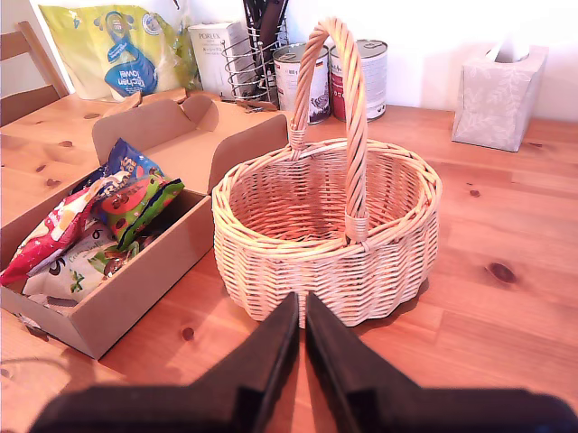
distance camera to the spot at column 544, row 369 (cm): 34.0
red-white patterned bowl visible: No
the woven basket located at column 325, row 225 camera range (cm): 49.7
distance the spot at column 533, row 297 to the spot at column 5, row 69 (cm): 125.0
